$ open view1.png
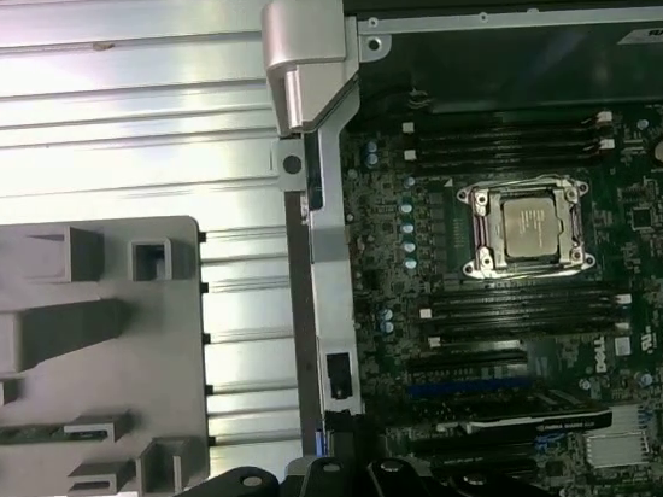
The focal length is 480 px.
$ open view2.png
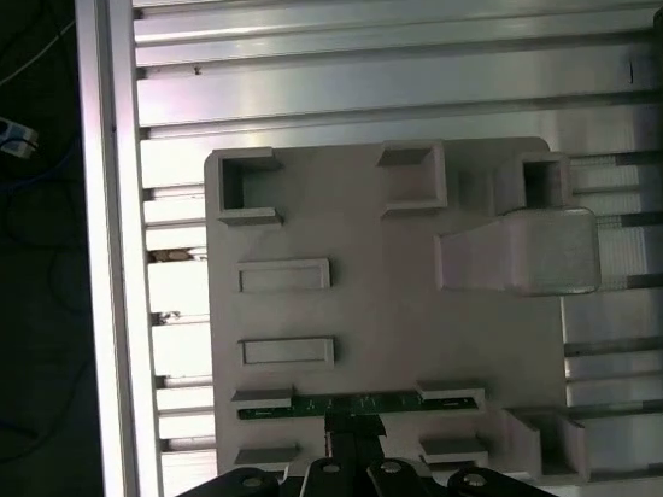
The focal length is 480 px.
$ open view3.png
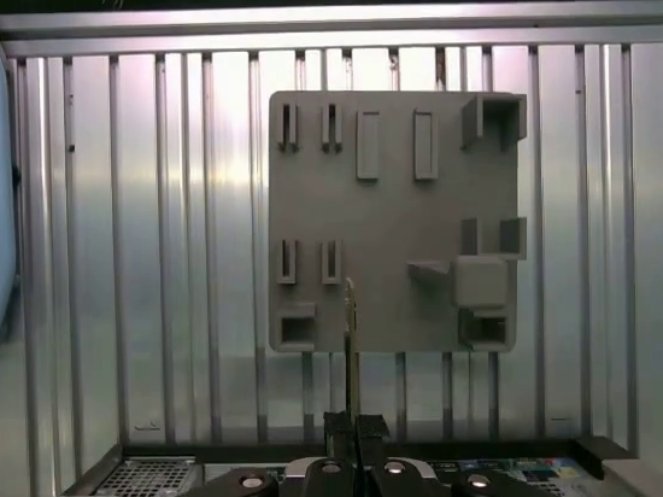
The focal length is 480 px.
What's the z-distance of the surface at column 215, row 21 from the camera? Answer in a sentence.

The range from the camera to the surface at column 215, row 21 is 40.3 cm.

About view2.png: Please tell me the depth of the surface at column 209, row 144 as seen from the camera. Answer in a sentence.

The surface at column 209, row 144 appears at a camera distance of 30.5 cm.

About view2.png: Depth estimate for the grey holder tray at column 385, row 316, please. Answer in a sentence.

The grey holder tray at column 385, row 316 lies at roughly 29.4 cm from the camera.

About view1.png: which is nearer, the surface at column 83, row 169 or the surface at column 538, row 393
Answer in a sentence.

Weighing the surface at column 83, row 169 against the surface at column 538, row 393 for camera distance, the nearer is the surface at column 538, row 393.

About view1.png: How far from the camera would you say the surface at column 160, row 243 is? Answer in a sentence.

The surface at column 160, row 243 sits 32.8 cm from the camera.

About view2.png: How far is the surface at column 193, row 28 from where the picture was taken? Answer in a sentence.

The z-distance from the camera to the surface at column 193, row 28 is 30.9 cm.

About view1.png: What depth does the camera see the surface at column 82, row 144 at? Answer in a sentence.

From where the picture was taken, the surface at column 82, row 144 is about 37.2 cm away.

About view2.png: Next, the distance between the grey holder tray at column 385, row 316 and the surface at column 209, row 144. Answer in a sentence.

The direct distance between the grey holder tray at column 385, row 316 and the surface at column 209, row 144 works out to 15.6 cm.

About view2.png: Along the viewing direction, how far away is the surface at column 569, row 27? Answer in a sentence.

The z-distance from the camera to the surface at column 569, row 27 is 31.2 cm.

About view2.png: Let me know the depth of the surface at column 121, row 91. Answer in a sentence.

The z-distance from the camera to the surface at column 121, row 91 is 30.6 cm.

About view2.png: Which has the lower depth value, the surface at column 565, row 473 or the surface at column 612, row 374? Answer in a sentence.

Between the surface at column 565, row 473 and the surface at column 612, row 374, the one more in the foreground is the surface at column 565, row 473.

